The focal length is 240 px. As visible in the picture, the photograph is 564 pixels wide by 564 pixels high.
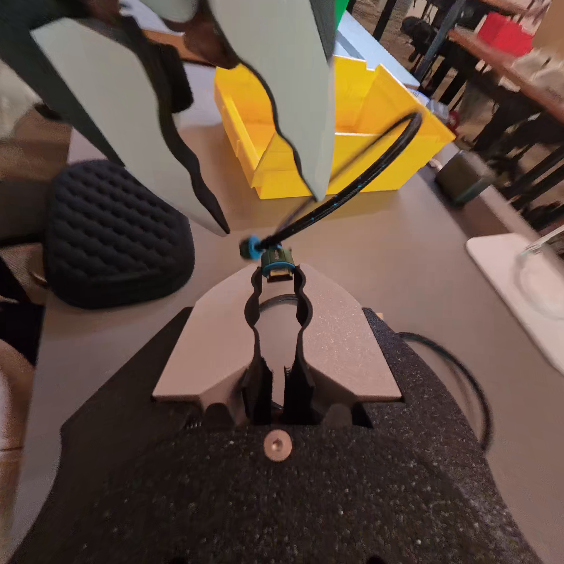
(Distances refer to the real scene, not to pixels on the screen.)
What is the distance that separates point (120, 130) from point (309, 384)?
4.44 inches

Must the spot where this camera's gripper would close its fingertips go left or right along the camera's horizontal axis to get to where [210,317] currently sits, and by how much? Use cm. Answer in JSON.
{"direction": "left", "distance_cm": 2.5}

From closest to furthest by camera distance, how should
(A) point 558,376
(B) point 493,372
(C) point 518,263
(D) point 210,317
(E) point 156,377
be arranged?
(E) point 156,377, (D) point 210,317, (B) point 493,372, (A) point 558,376, (C) point 518,263

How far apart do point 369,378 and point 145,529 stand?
0.058 m

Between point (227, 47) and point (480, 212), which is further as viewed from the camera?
point (480, 212)

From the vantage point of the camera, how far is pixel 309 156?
102mm

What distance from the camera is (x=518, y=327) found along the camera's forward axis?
1.078 feet

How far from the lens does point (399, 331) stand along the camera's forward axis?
27.8cm

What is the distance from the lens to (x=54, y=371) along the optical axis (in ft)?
0.605

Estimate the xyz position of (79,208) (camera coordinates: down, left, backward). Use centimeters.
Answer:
(-7.2, 20.0, -23.3)

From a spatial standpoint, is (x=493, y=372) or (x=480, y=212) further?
(x=480, y=212)

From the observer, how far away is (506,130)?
1742 mm

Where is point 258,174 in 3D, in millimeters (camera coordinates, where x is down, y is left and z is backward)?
(-128, 27, -282)

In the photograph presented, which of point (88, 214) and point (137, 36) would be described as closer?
point (137, 36)

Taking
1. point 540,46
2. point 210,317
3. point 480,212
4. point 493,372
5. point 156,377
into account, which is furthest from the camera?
point 540,46

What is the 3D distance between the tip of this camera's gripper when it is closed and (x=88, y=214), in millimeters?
216

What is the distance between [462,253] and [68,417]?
51.2cm

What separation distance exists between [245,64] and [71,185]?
26.3 cm

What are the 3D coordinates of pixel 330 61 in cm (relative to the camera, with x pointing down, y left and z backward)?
(-7.5, -1.6, -8.0)

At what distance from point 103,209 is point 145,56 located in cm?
21.0

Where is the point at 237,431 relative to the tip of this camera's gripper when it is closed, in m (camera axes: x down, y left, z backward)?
(0.041, 0.008, 0.092)

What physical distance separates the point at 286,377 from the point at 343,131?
0.482 meters

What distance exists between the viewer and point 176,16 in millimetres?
90

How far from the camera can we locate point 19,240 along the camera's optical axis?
25.9 cm

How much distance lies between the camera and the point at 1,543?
0.143 meters

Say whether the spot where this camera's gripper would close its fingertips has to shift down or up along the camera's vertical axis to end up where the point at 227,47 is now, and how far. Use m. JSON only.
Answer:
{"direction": "up", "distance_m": 0.067}

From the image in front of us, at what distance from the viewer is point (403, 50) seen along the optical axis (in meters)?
3.355
